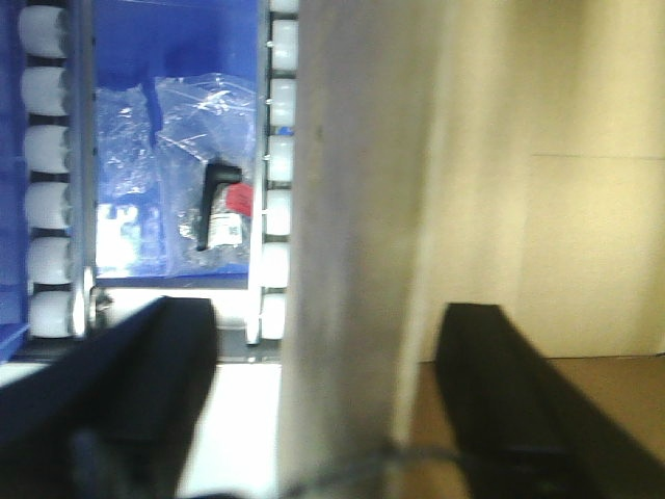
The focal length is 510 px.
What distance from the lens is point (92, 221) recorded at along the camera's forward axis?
35.6cm

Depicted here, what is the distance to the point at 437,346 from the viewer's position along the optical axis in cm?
12.3

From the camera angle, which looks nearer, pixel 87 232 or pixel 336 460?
pixel 336 460

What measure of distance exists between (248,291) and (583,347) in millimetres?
234

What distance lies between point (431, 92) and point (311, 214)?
0.211ft

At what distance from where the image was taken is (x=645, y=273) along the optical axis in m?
0.35

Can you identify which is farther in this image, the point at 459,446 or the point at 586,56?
the point at 586,56

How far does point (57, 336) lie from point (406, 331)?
13.10 inches

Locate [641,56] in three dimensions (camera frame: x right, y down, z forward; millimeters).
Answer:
(205, -109, 331)

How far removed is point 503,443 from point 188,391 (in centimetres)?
5.2

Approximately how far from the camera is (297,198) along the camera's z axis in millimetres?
161

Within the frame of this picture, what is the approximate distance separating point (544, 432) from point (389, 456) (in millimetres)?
24

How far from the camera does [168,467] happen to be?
8.2 cm

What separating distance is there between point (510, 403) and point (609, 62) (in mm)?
318

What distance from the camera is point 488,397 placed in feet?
0.28

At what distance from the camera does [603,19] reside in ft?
1.07

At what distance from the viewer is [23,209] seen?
13.22 inches

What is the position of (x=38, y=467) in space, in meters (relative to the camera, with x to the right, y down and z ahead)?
(-0.036, 0.031, 0.065)

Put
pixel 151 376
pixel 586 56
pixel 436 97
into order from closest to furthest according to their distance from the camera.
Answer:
pixel 436 97, pixel 151 376, pixel 586 56

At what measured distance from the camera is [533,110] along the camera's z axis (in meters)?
0.33

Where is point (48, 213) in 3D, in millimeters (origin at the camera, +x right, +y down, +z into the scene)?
(-175, -8, 331)

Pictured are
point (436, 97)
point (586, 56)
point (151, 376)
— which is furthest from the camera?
point (586, 56)

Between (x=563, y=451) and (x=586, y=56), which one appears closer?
(x=563, y=451)
